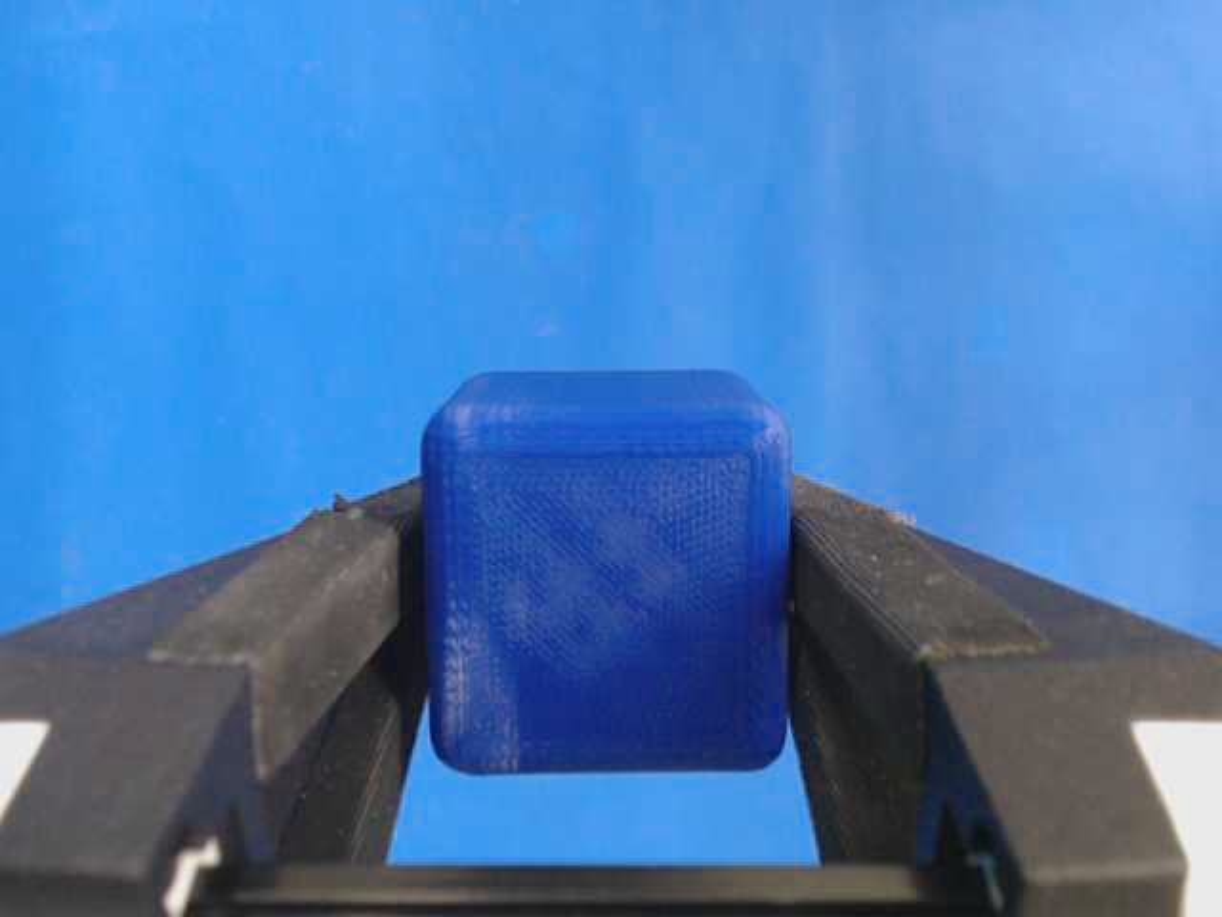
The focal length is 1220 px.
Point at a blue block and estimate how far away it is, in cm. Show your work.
Position in the image: (606, 574)
Opposite edges: (427, 574), (790, 568)
Size in pixels = √((790 - 427)² + (574 - 568)²) = 363 px
Physical size ≈ 3.8 cm
Distance = focal length × physical size / size in pixels = 1220 × 3.8 / 363 = 12.8 cm
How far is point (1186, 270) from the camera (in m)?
0.38
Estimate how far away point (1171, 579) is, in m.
0.38
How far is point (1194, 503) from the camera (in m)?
0.38
